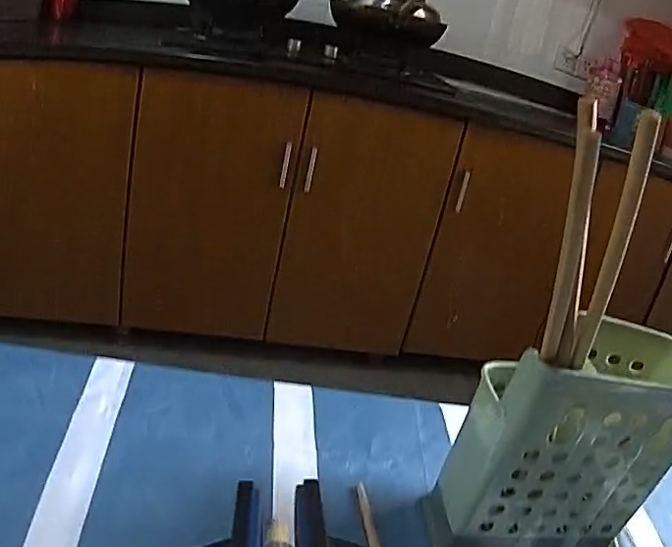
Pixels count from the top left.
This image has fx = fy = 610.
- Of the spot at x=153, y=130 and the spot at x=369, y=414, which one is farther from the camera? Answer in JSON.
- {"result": "spot at x=153, y=130"}
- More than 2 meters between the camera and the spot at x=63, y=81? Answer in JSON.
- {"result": false}
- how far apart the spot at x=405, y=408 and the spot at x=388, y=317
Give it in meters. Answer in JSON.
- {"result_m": 1.17}
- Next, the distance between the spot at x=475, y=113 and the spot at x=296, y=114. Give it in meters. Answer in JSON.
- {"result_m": 0.43}
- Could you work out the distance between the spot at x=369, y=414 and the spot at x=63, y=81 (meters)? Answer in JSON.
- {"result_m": 1.12}
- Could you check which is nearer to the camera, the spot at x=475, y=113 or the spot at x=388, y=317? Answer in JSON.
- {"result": "spot at x=475, y=113"}
